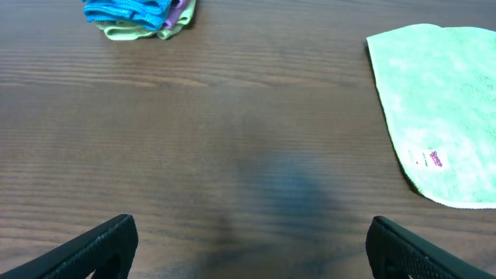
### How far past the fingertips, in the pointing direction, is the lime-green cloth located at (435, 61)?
It's 0.283 m.

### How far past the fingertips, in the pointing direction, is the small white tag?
It's 0.142 m.

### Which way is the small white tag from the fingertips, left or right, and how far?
0.175 m right, more or less.

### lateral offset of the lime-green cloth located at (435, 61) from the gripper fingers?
My estimate is 0.254 m right.

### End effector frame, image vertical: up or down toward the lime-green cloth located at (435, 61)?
Should be up.

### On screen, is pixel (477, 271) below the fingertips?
Yes.

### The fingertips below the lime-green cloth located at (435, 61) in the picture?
Yes.

